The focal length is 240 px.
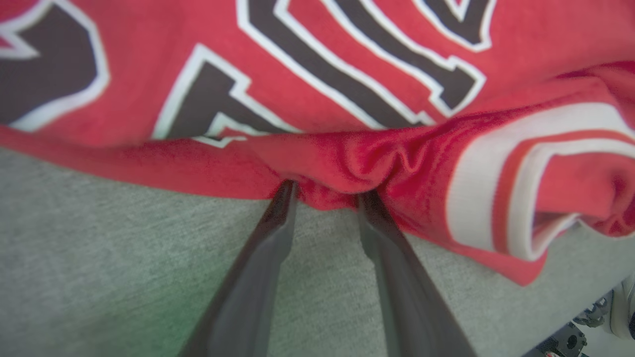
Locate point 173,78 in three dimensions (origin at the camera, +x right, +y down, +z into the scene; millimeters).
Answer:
(-37, -24, 61)

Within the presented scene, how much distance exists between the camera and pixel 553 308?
0.117 meters

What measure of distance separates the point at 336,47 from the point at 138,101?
5.4 cm

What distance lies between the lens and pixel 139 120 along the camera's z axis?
6.3 centimetres

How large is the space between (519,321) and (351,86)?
0.458ft

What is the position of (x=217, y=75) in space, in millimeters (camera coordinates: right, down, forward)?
(-26, -25, 63)

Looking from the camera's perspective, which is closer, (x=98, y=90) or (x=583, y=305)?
(x=98, y=90)

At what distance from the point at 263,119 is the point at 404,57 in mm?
43

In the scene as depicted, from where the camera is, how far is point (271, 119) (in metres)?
0.070

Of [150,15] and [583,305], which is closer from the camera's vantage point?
[150,15]

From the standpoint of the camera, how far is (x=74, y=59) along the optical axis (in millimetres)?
56

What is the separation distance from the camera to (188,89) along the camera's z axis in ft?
0.206

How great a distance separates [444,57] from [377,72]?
0.021 meters

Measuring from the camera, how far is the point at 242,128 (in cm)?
7.1

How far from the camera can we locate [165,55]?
0.197 feet

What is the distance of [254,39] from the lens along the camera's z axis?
0.062 m

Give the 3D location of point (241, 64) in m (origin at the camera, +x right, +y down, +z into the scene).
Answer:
(-0.020, -0.028, 0.063)

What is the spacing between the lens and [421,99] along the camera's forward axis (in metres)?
0.071

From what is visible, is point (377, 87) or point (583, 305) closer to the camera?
point (377, 87)
